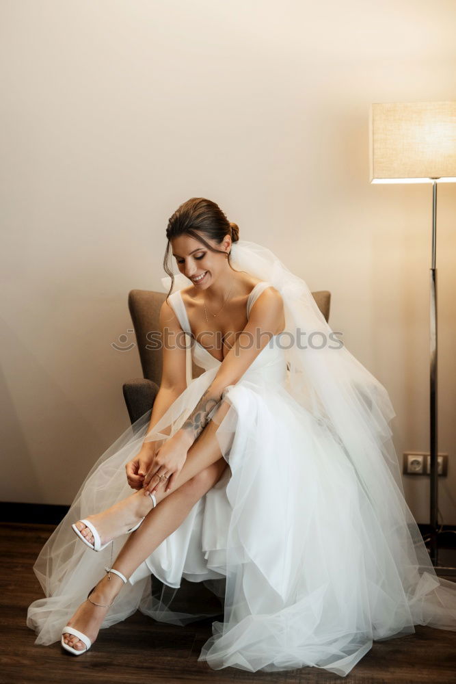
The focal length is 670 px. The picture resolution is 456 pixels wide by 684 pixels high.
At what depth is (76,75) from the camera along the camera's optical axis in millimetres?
2859

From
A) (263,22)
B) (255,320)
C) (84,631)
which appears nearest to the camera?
(84,631)

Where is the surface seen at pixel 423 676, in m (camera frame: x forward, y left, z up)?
(1.76, -0.51, -0.88)

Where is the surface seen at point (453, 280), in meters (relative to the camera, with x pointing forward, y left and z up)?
(2.75, -0.93, 0.25)

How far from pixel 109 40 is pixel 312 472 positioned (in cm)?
200

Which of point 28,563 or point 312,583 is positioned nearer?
point 312,583

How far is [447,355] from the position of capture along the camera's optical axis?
2789mm

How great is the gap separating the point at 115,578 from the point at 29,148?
1930 millimetres

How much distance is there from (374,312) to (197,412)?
1.12 meters

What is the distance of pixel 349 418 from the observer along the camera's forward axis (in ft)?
6.91

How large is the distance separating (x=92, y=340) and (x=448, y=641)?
1861mm

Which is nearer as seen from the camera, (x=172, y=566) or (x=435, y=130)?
(x=172, y=566)

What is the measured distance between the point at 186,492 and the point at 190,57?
183 centimetres

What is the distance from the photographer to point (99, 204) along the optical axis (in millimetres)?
2916

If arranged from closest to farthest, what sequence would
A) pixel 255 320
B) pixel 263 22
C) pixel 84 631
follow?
pixel 84 631 → pixel 255 320 → pixel 263 22

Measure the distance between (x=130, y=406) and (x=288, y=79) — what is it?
1489 millimetres

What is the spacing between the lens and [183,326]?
2.39 meters

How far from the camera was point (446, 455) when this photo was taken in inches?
111

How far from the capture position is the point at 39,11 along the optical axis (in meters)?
2.86

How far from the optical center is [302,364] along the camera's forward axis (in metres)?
2.19

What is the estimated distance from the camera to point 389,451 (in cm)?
218

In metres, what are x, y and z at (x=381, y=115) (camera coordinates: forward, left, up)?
(2.34, -0.54, 0.79)

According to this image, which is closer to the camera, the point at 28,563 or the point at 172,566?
the point at 172,566
